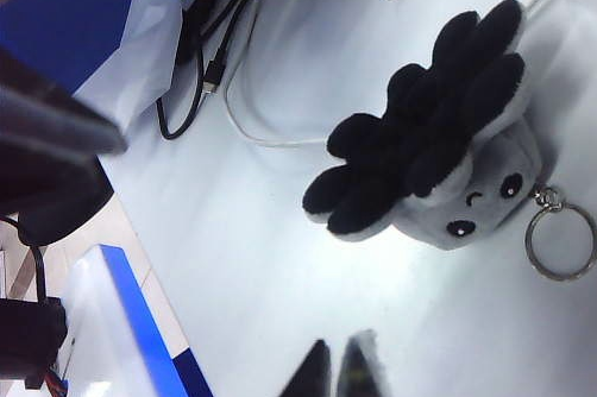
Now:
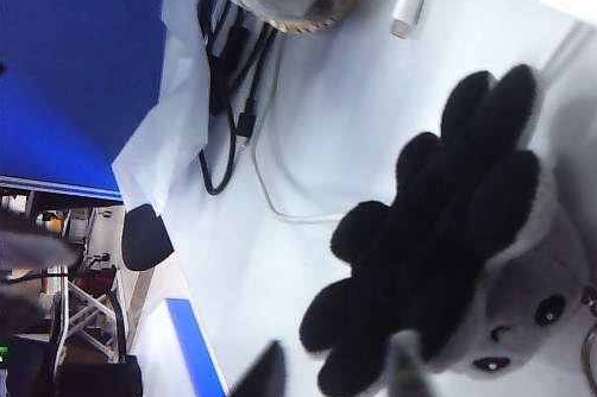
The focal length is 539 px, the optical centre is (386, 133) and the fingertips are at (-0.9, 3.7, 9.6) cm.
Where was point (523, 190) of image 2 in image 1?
[512, 77]
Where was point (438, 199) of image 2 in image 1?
[428, 104]
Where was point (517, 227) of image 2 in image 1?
[506, 101]
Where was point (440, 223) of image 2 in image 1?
[434, 116]
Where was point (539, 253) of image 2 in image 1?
[510, 140]
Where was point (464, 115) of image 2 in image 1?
[454, 43]
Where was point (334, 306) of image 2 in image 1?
[336, 181]
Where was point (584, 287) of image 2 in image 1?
[534, 180]
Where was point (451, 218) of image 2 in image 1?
[446, 107]
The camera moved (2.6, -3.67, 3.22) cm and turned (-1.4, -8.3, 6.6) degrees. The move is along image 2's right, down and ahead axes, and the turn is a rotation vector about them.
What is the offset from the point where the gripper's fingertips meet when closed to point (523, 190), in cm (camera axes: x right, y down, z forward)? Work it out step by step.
Same point in image 1: (512, 77)
Lens distortion: small
Without the rotation = (512, 77) rotated by (1.4, 8.3, -6.6) degrees = (590, 41)
Disparity in y = 41 - 190 = -149 px
Pixels from centre = 41 - 133 = -92 px
Depth = (focal length × move down - pixels from centre × move ahead) / disparity = (539 × (-3.67) - (-92) × 3.22) / (-149) = (-1978.13 - (-296.24)) / (-149) = -1681.89 / (-149) = 11.3 cm
Right of the camera = (x - centre x) × depth / focal length = (523 - 386) × 11.3 / 539 = 2.9 cm
Down from the camera = (y - centre y) × depth / focal length = (190 - 133) × 11.3 / 539 = 1.2 cm
From the fingertips = (right, down, depth) - fingertips = (2.9, 1.2, 11.3) - (-0.9, 3.7, 9.6) = (3.8, -2.5, 1.7) cm
Would closing now pinch that exact spot? no
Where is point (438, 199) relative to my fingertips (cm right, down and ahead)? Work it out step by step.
Same point in image 1: (428, 104)
Lens distortion: small
Without the rotation = (428, 104) rotated by (1.4, 8.3, -6.6) degrees = (503, 81)
Disparity in y = 81 - 199 = -118 px
Pixels from centre = 81 - 133 = -52 px
Depth = (focal length × move down - pixels from centre × move ahead) / disparity = (539 × (-3.67) - (-52) × 3.22) / (-118) = (-1978.13 - (-167.44)) / (-118) = -1810.69 / (-118) = 15.3 cm
Right of the camera = (x - centre x) × depth / focal length = (438 - 386) × 15.3 / 539 = 1.5 cm
Down from the camera = (y - centre y) × depth / focal length = (199 - 133) × 15.3 / 539 = 1.9 cm
From the fingertips = (right, down, depth) - fingertips = (1.5, 1.9, 15.3) - (-0.9, 3.7, 9.6) = (2.4, -1.8, 5.7) cm
Would closing now pinch that exact spot? no
